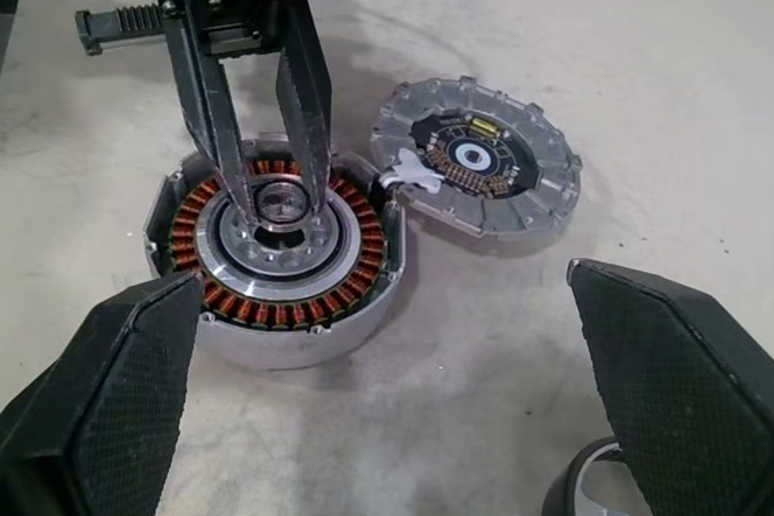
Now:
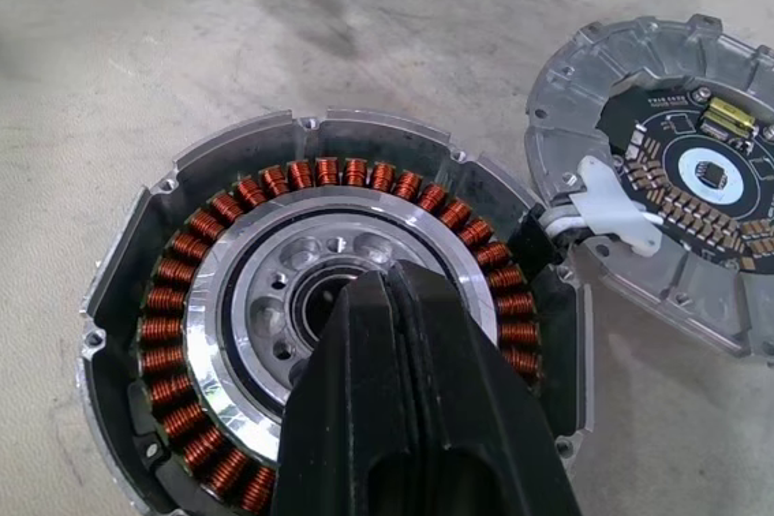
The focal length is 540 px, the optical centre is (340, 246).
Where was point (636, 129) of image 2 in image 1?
[432, 136]
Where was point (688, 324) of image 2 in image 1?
[455, 221]
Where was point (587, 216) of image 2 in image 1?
[402, 175]
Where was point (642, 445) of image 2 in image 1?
[452, 300]
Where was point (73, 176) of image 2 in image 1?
[104, 189]
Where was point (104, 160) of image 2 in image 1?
[122, 179]
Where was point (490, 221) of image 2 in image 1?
[356, 187]
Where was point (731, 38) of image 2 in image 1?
[483, 87]
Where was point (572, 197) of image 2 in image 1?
[394, 167]
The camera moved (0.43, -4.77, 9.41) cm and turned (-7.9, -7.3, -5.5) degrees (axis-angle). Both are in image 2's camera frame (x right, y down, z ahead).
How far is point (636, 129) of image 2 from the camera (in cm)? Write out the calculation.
Same point in image 1: (432, 136)
Lens distortion: small
Without the rotation = (432, 136) rotated by (7.9, 7.3, 5.5) degrees = (525, 64)
Disparity in x = 525 - 636 = -111 px
Pixels from centre = 525 - 340 = 185 px
Depth = (focal length × move right - pixels from centre × move ahead) / disparity = (540 × 0.43 - 185 × 9.41) / (-111) = (232.2 - 1740.85) / (-111) = -1508.65 / (-111) = 13.6 cm
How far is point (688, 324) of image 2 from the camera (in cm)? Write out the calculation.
Same point in image 1: (455, 221)
Lens distortion: small
Without the rotation = (455, 221) rotated by (7.9, 7.3, 5.5) degrees = (537, 158)
Disparity in y = 158 - 324 = -166 px
Pixels from centre = 158 - 246 = -88 px
Depth = (focal length × move down - pixels from centre × move ahead) / disparity = (540 × (-4.77) - (-88) × 9.41) / (-166) = (-2575.8 - (-828.08)) / (-166) = -1747.72 / (-166) = 10.5 cm
